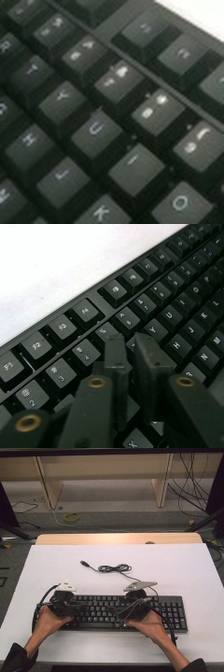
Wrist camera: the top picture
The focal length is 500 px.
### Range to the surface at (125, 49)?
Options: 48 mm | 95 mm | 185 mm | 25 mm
185 mm

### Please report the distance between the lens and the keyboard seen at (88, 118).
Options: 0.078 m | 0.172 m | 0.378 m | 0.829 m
0.172 m

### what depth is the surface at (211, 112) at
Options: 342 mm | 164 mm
164 mm

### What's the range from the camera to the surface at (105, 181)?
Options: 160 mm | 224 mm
160 mm

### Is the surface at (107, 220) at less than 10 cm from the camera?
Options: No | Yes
No

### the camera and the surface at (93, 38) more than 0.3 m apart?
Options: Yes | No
No

